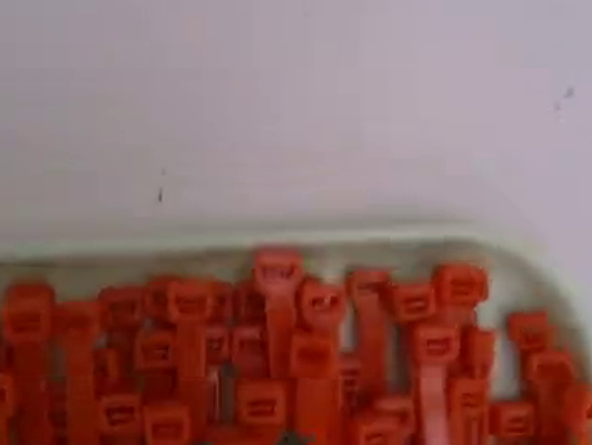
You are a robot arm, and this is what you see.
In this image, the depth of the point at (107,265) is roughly 13.2 centimeters.
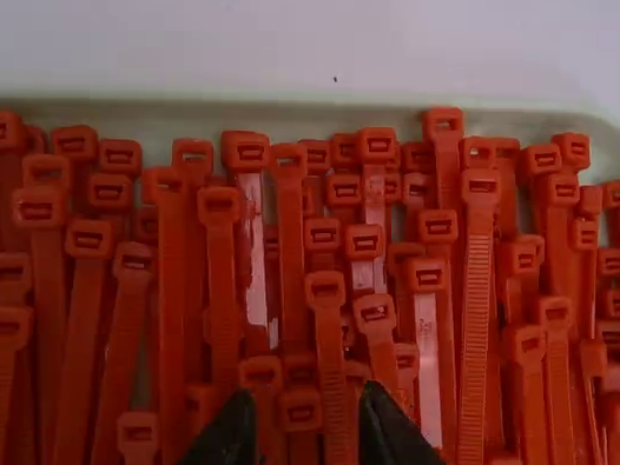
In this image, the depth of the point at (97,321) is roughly 9.6 centimeters.
